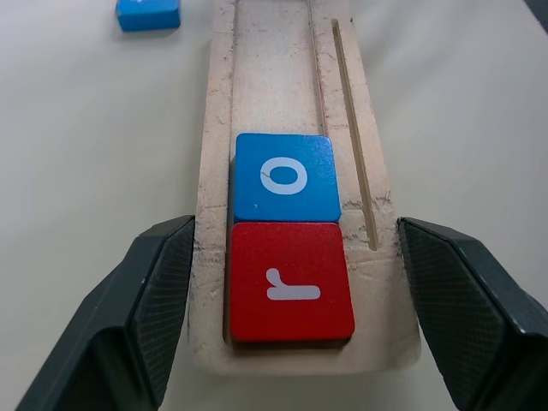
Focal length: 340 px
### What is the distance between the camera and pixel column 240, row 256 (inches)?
3.5 inches

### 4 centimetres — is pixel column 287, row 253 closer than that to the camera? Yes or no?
No

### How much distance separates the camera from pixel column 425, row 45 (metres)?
0.165 metres

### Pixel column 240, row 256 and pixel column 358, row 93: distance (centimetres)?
7.9 centimetres

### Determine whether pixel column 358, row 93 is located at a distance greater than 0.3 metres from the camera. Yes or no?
No

